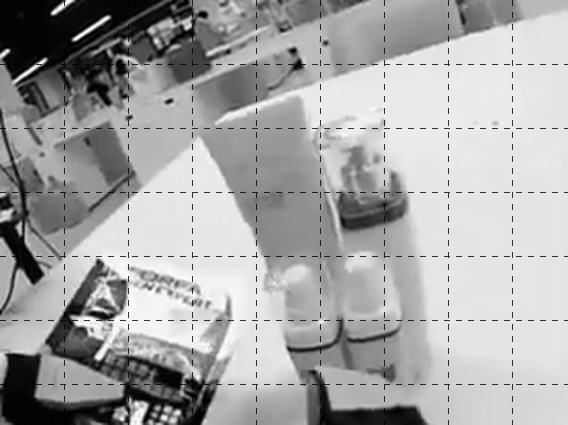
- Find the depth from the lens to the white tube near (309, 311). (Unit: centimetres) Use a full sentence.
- In this image, the depth of the white tube near (309, 311) is roughly 20.3 centimetres.
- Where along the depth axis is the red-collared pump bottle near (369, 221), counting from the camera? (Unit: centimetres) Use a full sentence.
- Seen from the camera, the red-collared pump bottle near (369, 221) lies at a depth of 21.4 centimetres.
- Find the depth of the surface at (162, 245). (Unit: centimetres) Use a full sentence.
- Measured from the camera, the surface at (162, 245) is 58.9 centimetres away.
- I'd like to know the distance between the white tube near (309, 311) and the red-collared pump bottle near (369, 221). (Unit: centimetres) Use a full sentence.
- A string stretched from the white tube near (309, 311) to the red-collared pump bottle near (369, 221) would measure 5.2 centimetres.
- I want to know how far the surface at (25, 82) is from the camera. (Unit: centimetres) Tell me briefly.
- The surface at (25, 82) sits 441.3 centimetres from the camera.
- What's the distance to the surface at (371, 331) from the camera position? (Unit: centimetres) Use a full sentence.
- The distance from the camera to the surface at (371, 331) is 19.7 centimetres.
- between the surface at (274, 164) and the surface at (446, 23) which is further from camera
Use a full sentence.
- Seen from the camera, of the surface at (274, 164) and the surface at (446, 23) the further one is the surface at (446, 23).
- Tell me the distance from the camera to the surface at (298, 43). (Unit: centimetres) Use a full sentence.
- The surface at (298, 43) appears at a camera distance of 247.4 centimetres.
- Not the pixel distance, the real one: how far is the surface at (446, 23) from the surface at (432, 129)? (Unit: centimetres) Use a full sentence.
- The vector from the surface at (446, 23) to the surface at (432, 129) has a length of 67.5 centimetres.
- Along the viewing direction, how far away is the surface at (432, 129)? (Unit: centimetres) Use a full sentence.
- The picture puts the surface at (432, 129) at a depth of 59.0 centimetres.
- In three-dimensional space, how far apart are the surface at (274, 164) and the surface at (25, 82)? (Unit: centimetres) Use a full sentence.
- The surface at (274, 164) and the surface at (25, 82) are 545.8 centimetres apart.
